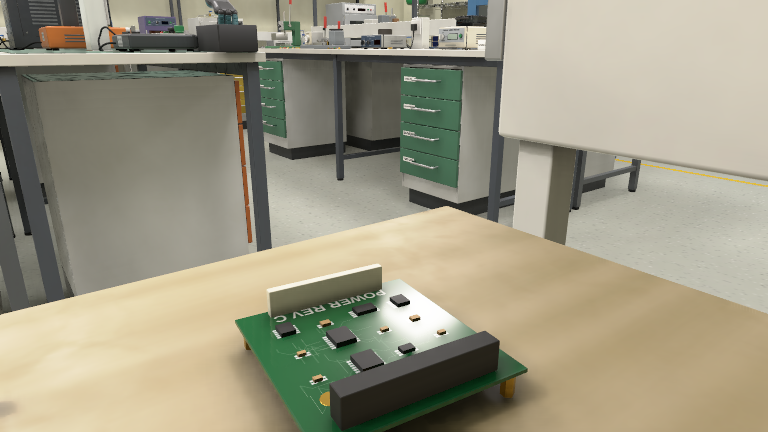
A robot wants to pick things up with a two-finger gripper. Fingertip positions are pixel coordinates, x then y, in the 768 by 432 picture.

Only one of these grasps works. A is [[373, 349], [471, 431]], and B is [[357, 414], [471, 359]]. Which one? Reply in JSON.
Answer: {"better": "A", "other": "too_narrow"}

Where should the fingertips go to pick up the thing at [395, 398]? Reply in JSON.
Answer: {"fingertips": [[313, 430], [502, 349]]}

